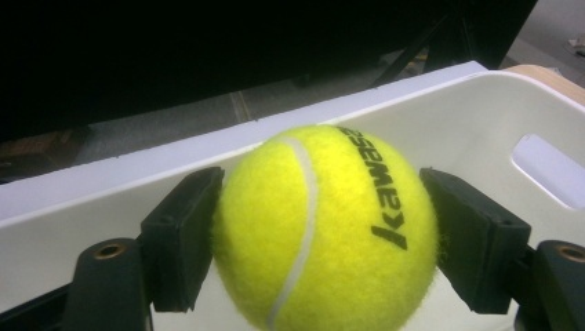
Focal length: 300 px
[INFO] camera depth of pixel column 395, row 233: 7.3cm
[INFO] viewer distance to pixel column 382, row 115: 14.1cm
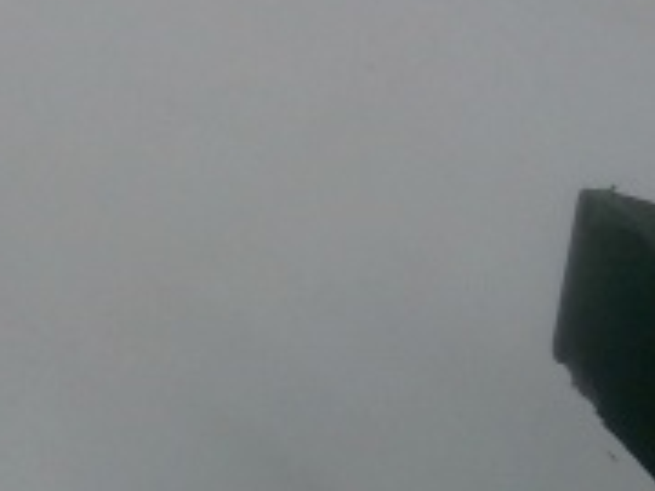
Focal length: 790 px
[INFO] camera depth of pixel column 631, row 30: 34.4cm
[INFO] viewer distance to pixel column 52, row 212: 26.0cm
